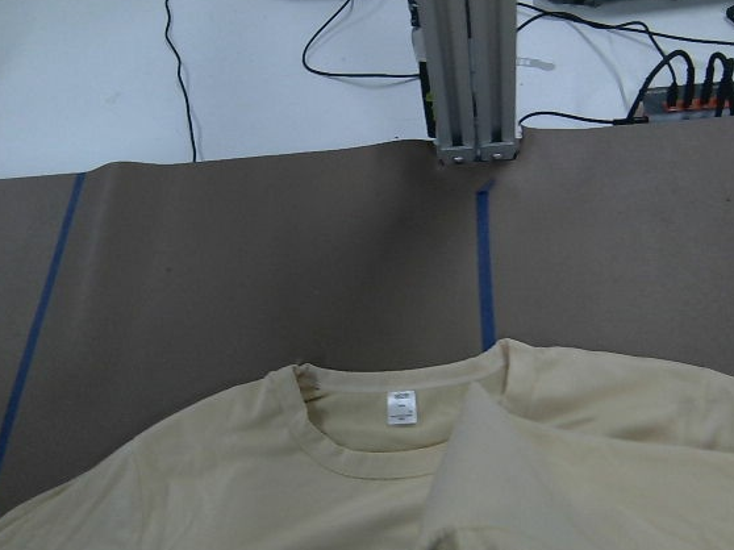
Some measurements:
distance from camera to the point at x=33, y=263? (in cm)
It's about 57.8 cm away.
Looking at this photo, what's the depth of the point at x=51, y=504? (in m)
The camera is 0.469 m from the point at x=51, y=504.
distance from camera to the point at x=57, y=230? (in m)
0.589 m.
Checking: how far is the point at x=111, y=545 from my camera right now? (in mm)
447 mm or so.
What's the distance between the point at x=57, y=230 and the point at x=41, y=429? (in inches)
Approximately 7.7 in.
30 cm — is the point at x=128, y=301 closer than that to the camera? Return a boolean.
false
